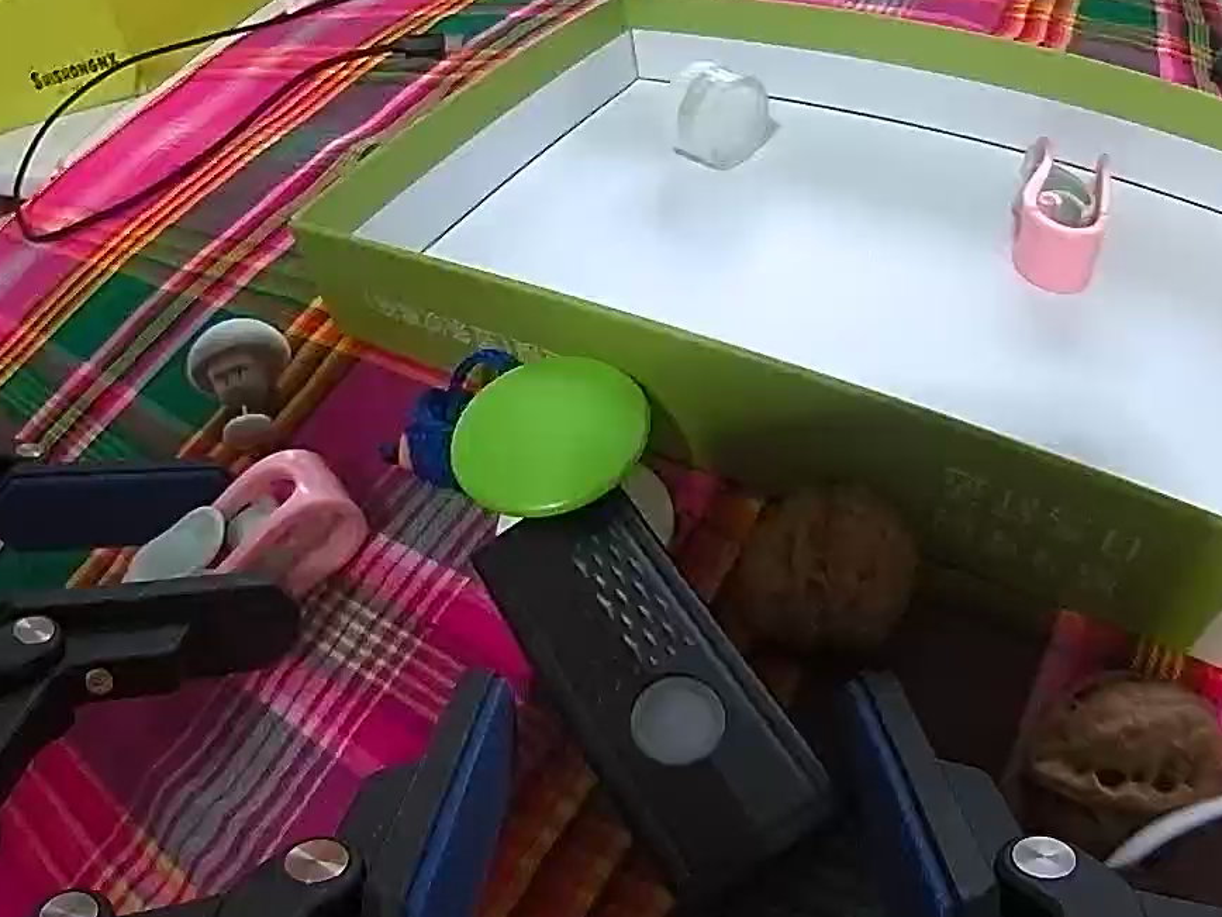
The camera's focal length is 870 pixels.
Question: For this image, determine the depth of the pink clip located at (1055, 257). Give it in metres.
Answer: 0.179 metres

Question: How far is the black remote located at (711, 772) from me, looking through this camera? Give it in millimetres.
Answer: 109 millimetres

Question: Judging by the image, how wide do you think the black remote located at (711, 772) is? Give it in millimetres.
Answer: 25 millimetres

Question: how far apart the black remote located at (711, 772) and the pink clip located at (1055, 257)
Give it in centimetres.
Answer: 14.0 centimetres

